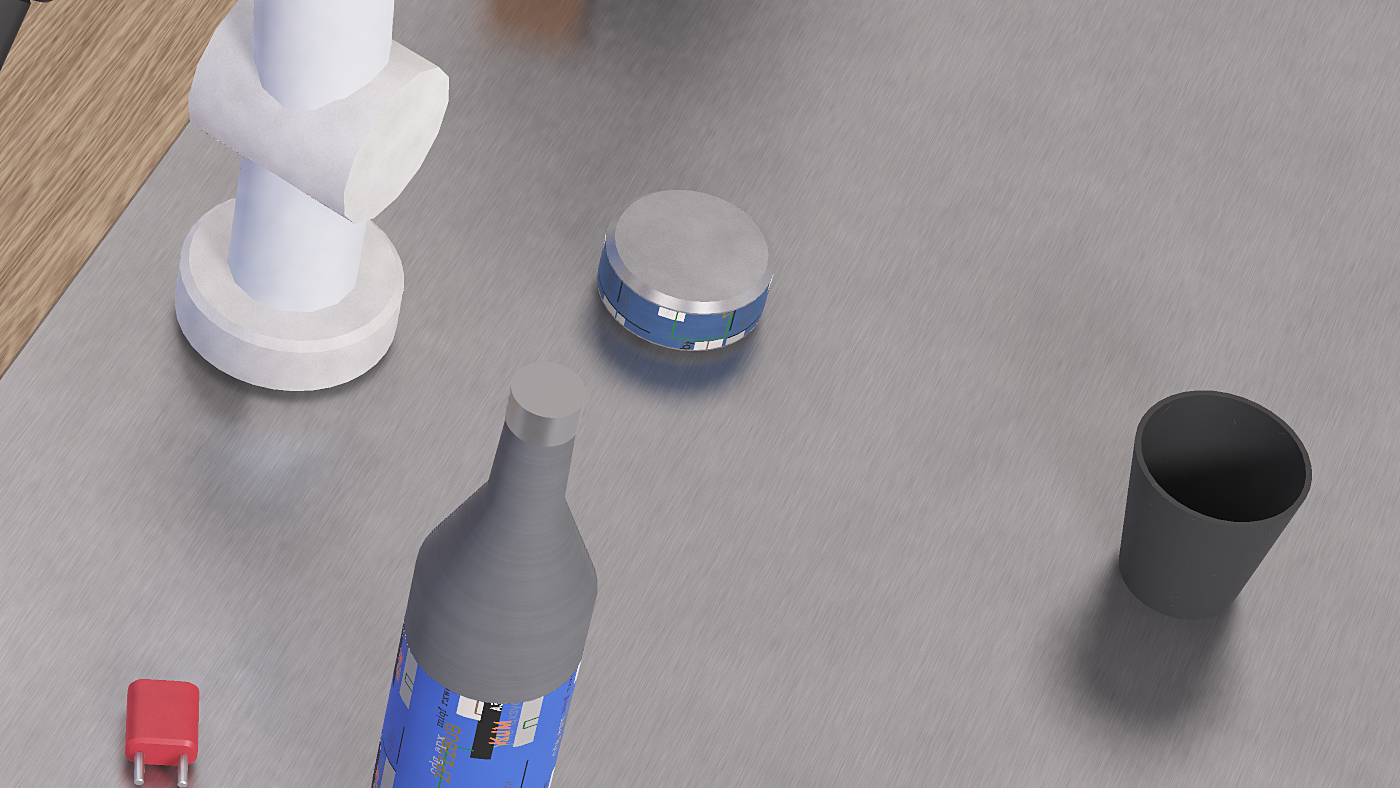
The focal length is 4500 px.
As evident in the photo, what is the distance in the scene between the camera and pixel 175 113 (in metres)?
3.427

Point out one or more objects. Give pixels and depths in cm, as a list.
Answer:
- bottle (497, 612): 182.0 cm
- cup (1207, 500): 218.0 cm

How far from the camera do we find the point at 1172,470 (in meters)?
2.168

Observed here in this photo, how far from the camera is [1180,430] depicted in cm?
215.2

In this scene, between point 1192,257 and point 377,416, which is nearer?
point 377,416

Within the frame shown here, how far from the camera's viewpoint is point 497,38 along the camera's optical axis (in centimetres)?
234.7

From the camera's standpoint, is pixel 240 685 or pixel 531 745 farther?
pixel 240 685

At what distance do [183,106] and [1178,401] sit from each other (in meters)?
1.454

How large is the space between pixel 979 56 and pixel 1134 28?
9.6 cm

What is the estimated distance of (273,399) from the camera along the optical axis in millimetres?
2148

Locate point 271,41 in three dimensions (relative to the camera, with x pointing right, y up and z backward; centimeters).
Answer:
(-19.2, 15.8, -201.7)

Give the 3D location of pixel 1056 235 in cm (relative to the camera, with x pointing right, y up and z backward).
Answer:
(18.4, 8.2, -232.1)

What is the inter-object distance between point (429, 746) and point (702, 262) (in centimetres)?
40.8

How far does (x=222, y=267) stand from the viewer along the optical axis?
2.153 m

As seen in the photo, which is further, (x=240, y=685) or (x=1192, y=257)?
(x=1192, y=257)

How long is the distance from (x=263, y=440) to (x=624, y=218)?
22.2cm

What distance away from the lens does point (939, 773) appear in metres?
2.064

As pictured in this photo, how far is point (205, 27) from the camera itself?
11.472ft
